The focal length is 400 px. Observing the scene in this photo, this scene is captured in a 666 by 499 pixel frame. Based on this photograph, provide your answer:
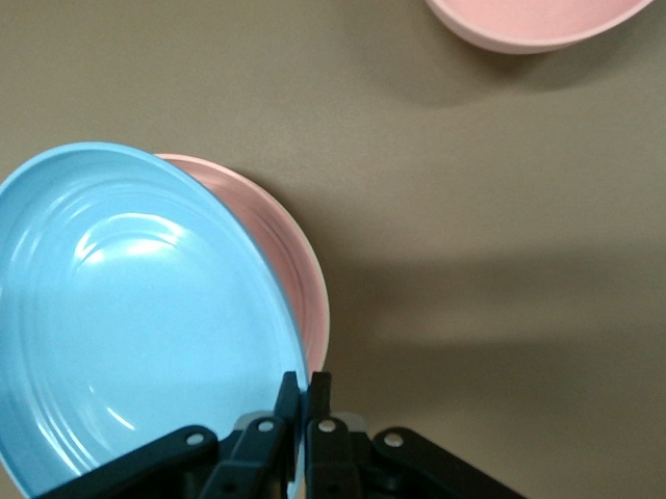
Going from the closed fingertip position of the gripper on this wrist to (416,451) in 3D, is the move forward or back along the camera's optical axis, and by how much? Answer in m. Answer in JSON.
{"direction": "back", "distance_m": 0.059}

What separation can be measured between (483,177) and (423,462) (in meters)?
0.192

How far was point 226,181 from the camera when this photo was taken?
0.241 meters

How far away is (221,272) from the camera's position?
14.7 centimetres

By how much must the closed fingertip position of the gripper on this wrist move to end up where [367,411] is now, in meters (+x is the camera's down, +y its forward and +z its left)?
(0.050, 0.111, -0.033)

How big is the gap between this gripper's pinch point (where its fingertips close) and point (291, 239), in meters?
0.105

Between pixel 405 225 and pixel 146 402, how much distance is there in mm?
175

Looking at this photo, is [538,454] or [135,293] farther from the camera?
[538,454]

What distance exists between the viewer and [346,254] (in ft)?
0.876

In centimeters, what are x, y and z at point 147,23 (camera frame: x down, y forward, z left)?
(-15.6, 27.2, 12.8)

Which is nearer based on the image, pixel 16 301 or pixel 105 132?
pixel 16 301

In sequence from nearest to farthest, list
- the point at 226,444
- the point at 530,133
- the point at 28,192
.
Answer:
the point at 226,444
the point at 28,192
the point at 530,133

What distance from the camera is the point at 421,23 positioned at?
9.59 inches

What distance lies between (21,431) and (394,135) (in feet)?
0.781

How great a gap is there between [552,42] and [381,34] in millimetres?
103

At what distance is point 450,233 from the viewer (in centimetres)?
25.6

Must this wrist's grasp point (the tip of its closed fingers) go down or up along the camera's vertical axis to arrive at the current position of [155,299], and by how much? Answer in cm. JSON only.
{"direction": "up", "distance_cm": 4.1}

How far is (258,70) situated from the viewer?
0.865 ft

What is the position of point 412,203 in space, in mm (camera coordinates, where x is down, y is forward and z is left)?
(-31, 257, -49)

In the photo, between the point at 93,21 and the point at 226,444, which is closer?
the point at 226,444

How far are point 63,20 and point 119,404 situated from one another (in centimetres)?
27.5

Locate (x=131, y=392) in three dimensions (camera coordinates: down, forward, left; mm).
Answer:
(56, 158, 81)

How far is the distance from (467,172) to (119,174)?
0.637 ft

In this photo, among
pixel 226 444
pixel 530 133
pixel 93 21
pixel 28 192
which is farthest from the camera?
pixel 93 21

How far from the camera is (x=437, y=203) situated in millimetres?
255

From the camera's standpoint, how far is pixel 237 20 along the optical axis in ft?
0.861

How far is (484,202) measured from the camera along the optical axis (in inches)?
9.87
